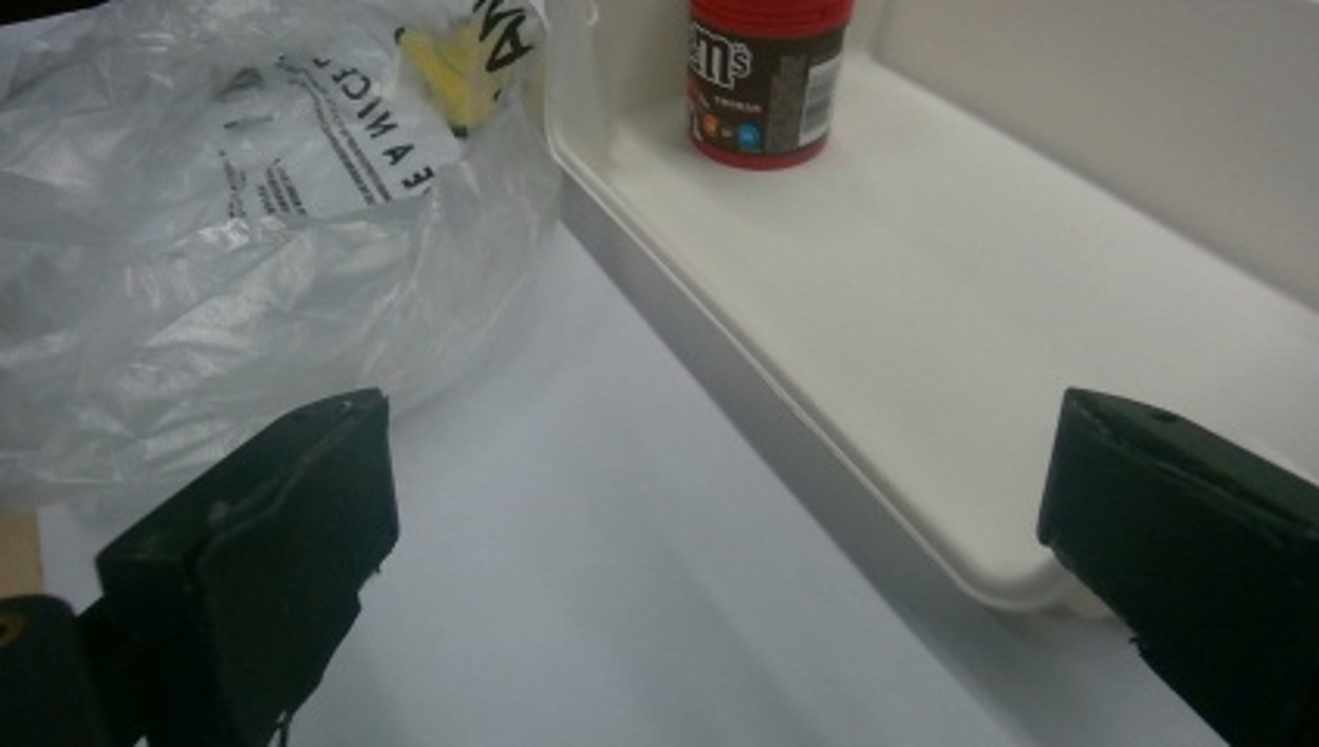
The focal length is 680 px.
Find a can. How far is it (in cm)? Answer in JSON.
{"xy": [769, 76], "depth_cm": 25.8}
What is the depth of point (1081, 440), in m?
0.081
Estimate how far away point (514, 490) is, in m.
0.196
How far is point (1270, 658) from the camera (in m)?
0.062
